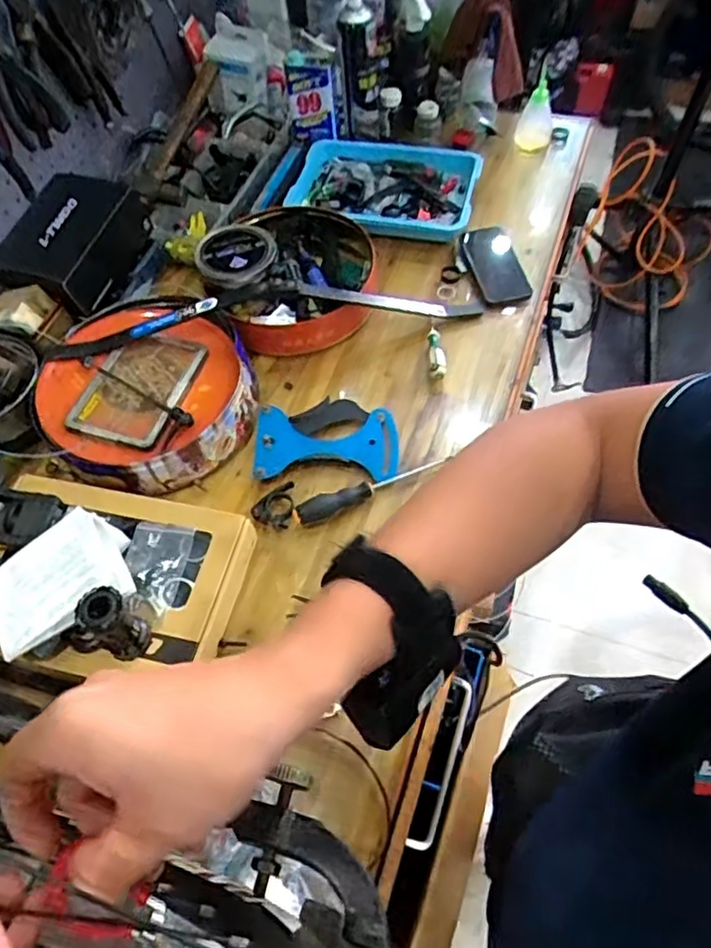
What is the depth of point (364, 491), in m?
0.80
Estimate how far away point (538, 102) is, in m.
1.25
